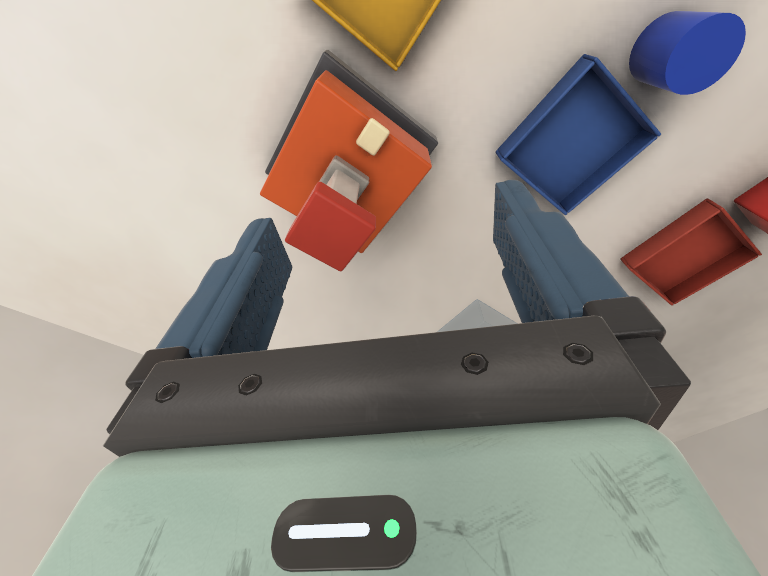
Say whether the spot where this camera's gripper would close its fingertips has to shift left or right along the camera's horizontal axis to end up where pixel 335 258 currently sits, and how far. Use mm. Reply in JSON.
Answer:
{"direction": "left", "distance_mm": 30}

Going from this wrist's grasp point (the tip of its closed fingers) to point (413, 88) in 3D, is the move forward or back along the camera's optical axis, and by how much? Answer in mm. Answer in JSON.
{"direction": "forward", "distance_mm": 121}

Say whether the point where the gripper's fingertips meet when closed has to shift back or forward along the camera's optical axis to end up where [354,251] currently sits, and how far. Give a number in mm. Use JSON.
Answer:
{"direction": "forward", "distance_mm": 52}

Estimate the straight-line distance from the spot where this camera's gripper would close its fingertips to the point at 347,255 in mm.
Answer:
59

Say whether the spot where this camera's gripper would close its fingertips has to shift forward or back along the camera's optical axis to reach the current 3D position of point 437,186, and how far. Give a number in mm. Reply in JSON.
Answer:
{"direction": "forward", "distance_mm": 174}

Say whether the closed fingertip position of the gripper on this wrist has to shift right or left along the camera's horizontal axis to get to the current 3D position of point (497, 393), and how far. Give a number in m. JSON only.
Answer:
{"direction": "right", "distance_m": 0.019}

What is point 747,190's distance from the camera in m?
0.32

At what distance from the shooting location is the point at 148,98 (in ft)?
0.92

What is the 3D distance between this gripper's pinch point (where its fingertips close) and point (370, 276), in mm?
248

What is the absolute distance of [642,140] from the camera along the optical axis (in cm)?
28.2

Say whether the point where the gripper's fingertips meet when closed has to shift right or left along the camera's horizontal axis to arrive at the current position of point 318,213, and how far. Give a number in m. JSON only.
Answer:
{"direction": "left", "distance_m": 0.036}

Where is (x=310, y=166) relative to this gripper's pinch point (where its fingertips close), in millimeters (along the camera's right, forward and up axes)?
(-54, 97, 62)

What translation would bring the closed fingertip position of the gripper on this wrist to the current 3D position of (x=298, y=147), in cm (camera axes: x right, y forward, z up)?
(-6.1, 8.8, 7.3)

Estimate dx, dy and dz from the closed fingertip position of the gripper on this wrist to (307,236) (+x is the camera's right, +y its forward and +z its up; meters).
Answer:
(-0.045, 0.046, 0.003)

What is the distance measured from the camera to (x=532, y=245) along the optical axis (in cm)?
10.1

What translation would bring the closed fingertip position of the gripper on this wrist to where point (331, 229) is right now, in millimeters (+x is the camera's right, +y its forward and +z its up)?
(-30, 42, 7)

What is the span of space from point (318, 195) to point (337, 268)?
49mm

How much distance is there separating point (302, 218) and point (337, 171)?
2.55 inches

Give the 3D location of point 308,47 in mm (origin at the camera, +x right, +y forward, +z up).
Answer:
(-57, 256, 182)
